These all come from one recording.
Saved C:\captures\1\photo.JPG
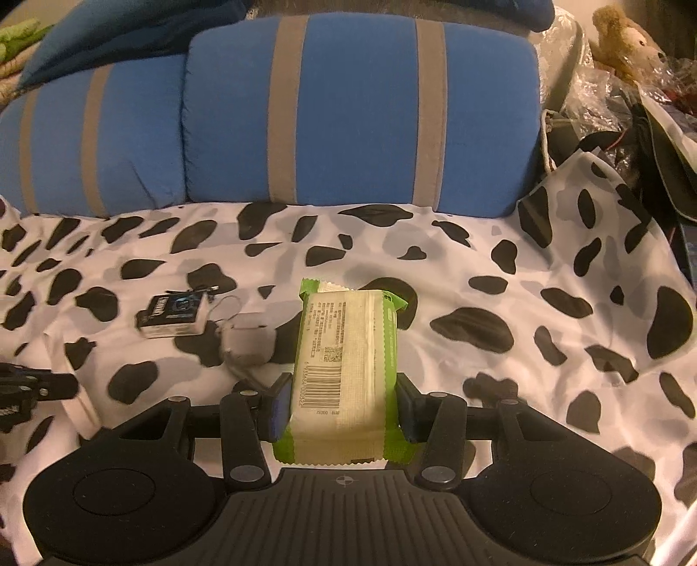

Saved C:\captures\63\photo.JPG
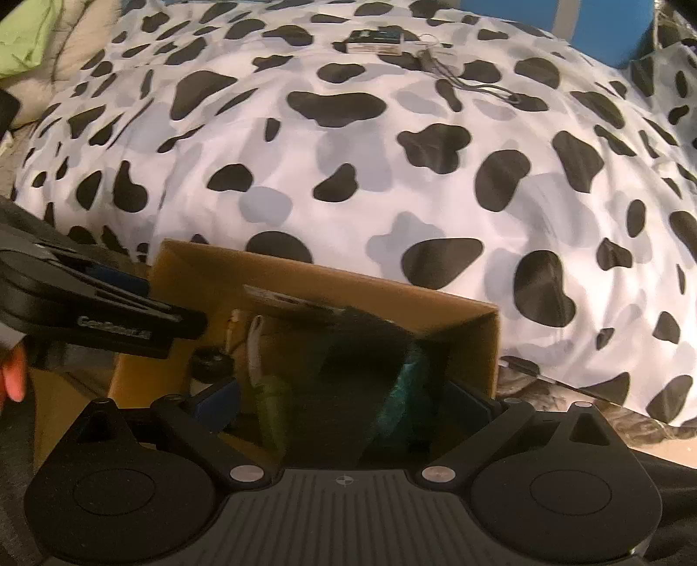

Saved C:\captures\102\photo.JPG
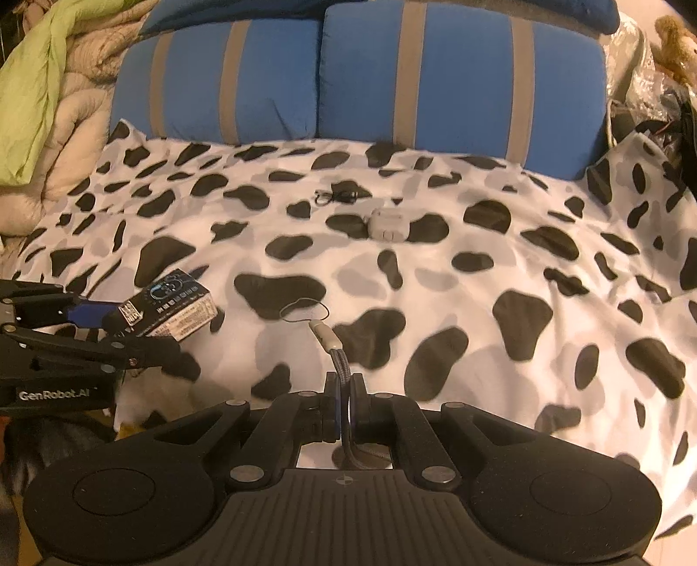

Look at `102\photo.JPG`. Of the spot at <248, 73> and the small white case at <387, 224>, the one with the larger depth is the spot at <248, 73>.
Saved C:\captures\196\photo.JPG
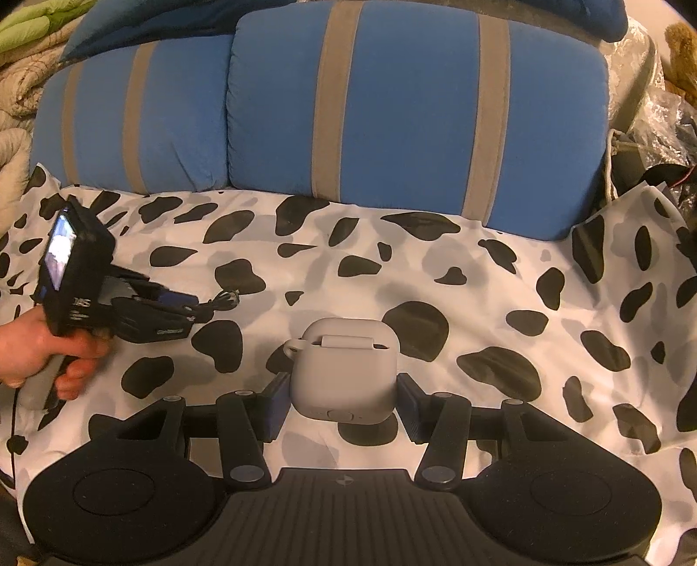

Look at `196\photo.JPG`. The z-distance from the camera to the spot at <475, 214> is forty-three centimetres.
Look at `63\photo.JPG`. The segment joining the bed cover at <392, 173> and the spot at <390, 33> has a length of twenty-seven centimetres.
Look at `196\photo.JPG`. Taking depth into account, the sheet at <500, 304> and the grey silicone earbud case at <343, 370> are twenty-five centimetres apart.
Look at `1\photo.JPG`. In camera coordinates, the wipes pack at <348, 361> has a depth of thirteen centimetres.
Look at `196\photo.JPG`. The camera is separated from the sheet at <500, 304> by thirty-two centimetres.
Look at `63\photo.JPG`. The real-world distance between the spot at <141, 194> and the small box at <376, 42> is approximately thirty-five centimetres.
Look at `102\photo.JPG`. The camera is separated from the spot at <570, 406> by twenty-four centimetres.
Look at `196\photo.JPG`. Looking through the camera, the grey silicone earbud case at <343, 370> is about thirteen centimetres away.
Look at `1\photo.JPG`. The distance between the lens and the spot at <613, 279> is thirty-one centimetres.
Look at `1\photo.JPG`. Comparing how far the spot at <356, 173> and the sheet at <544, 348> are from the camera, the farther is the spot at <356, 173>.
